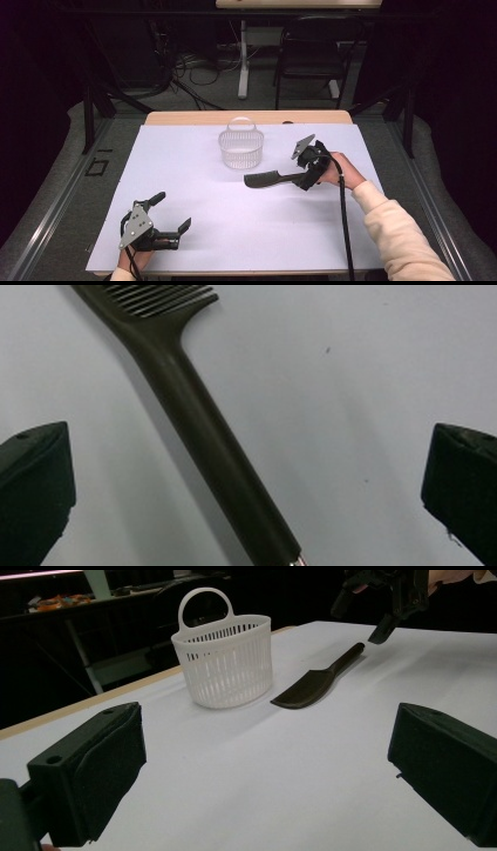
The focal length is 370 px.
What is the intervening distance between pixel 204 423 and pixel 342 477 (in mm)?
70

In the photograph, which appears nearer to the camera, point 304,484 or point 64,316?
point 64,316

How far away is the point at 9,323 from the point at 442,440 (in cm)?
14.9

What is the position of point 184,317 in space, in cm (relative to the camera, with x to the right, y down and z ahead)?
(-2.6, -4.4, 14.7)

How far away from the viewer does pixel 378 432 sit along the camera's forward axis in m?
0.18

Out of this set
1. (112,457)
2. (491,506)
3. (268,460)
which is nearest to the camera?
(491,506)

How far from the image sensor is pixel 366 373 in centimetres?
18.0

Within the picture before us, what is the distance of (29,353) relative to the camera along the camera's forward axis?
132 mm

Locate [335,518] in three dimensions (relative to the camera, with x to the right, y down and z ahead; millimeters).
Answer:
(38, 40, 166)

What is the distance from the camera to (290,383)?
0.17 metres

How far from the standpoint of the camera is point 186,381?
137 millimetres

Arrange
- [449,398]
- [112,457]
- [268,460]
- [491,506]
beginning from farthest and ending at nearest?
[449,398]
[268,460]
[112,457]
[491,506]

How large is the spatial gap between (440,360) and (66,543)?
7.60 inches

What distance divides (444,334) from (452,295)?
2.4 cm

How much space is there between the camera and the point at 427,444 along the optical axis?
0.19 m

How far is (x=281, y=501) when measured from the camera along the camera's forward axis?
0.16m

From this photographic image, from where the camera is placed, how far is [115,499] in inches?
5.37

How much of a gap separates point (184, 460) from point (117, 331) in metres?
0.06

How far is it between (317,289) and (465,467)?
12.2cm

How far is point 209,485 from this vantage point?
14.4cm

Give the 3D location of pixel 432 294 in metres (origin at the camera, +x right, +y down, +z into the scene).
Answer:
(0.096, -0.069, 0.199)

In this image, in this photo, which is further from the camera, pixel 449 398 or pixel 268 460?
pixel 449 398

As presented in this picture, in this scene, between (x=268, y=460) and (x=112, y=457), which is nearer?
(x=112, y=457)
